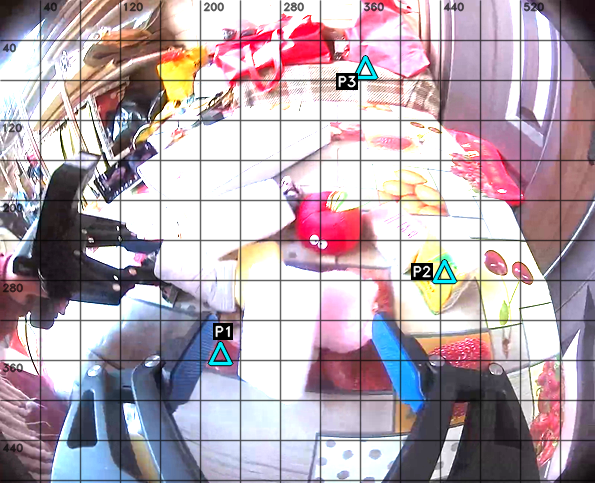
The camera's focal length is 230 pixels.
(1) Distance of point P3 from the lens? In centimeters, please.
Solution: 52.4
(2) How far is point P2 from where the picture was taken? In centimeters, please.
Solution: 14.5
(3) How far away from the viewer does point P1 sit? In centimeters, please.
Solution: 17.8
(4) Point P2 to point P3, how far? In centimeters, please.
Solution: 71.5
